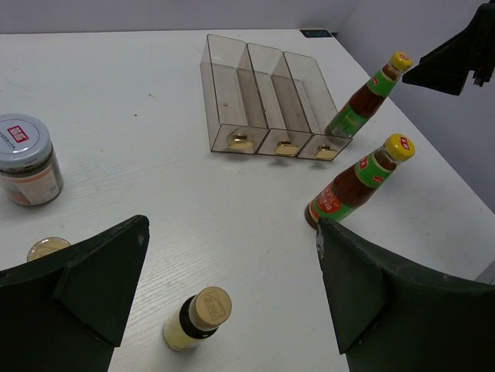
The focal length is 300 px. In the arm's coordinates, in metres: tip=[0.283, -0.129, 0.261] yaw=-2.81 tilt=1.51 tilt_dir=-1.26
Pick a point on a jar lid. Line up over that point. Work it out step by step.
Jar lid: at (18, 135)
Spot straight below the gripper: (172, 315)
Offset right in the picture ≈ -0.181 m
Offset up in the picture ≈ 0.144 m
Picture right, in the arm's axes = (cos(yaw), sin(yaw)) = (cos(-2.81), sin(-2.81)) = (-0.946, -0.326)
Picture up, in the arm's axes = (-sin(yaw), cos(yaw)) = (0.326, -0.946)
Move = offset right · picture right + offset up · picture up = -0.181 · (-0.946, -0.326) + 0.144 · (0.326, -0.946) = (0.218, -0.077) m
Goal = tip + move = (0.283, -0.129) + (0.218, -0.077) = (0.501, -0.206) m
Distance to move = √(0.218² + (-0.077)²) = 0.231 m
Already lined up (within 0.02 m)? 0.231 ≥ 0.02, so no
